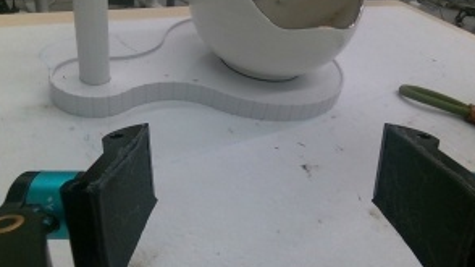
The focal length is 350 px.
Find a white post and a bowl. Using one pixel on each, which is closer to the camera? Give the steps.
White post: at (92, 34), depth ≈ 22.2 cm
Bowl: at (273, 52), depth ≈ 24.8 cm
Comparison: 22.2 < 24.8
Closer: white post
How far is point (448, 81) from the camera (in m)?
0.407
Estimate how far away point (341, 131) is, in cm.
28.1
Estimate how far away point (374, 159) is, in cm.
26.0
